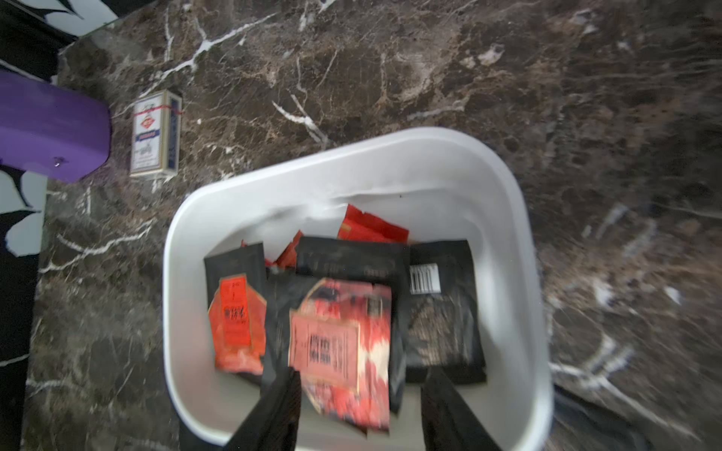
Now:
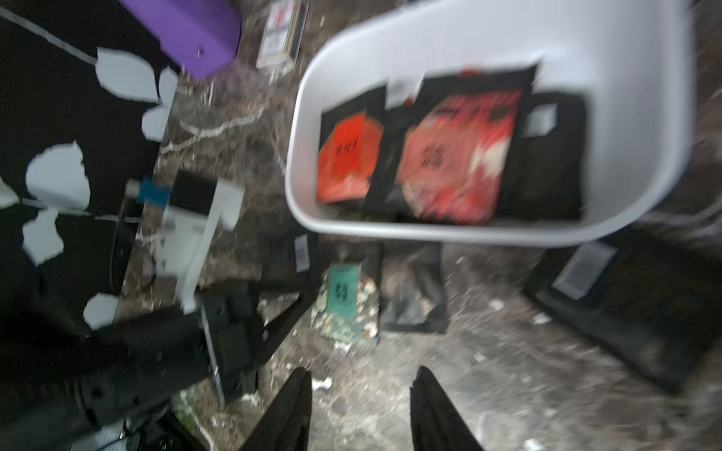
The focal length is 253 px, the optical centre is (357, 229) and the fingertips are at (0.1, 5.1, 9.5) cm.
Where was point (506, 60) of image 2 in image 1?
[390, 191]
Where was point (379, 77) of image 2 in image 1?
[262, 209]
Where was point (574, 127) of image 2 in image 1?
[463, 280]
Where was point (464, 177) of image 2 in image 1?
[354, 377]
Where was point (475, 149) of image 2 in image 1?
[359, 346]
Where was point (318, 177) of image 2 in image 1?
[212, 338]
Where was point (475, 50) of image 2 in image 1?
[356, 185]
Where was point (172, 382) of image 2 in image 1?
out of view
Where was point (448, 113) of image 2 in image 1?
[326, 300]
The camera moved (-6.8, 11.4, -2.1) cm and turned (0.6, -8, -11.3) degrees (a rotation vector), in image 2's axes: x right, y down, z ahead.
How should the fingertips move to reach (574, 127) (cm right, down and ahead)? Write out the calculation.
Match in image 1: (463, 280)
Lens distortion: small
Corrected for the turn = (463, 280) rotated by (-0.6, 8, 11.3) degrees = (494, 311)
Disparity in y = 311 - 127 = 184 px
Pixels from centre = 311 - 229 = 82 px
Depth = (focal length × move down - pixels from centre × move ahead) / disparity = (253 × 11.4 - 82 × (-2.1)) / 184 = (2884.2 - (-172.2)) / 184 = 3056.4 / 184 = 16.6 cm
Right of the camera ≈ 14.3 cm
Down from the camera ≈ -6.3 cm
From the fingertips = (right, down, depth) - fingertips = (14.3, -6.3, 16.6) - (0.1, 5.1, 9.5) = (14.2, -11.4, 7.1) cm
Would the fingertips close on that exact spot? no
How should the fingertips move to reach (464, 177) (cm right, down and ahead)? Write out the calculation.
Match in image 1: (354, 377)
Lens distortion: small
Corrected for the turn = (354, 377) rotated by (-0.6, 8, 11.3) degrees = (360, 381)
Disparity in y = 381 - 177 = 204 px
Pixels from centre = 381 - 229 = 152 px
Depth = (focal length × move down - pixels from centre × move ahead) / disparity = (253 × 11.4 - 152 × (-2.1)) / 204 = (2884.2 - (-319.2)) / 204 = 3203.4 / 204 = 15.7 cm
Right of the camera = (x - centre x) × depth / focal length = (464 - 357) × 15.7 / 253 = 6.6 cm
Down from the camera = (y - centre y) × depth / focal length = (177 - 229) × 15.7 / 253 = -3.2 cm
From the fingertips = (right, down, depth) - fingertips = (6.6, -3.2, 15.7) - (0.1, 5.1, 9.5) = (6.5, -8.3, 6.2) cm
Would the fingertips close on that exact spot? no
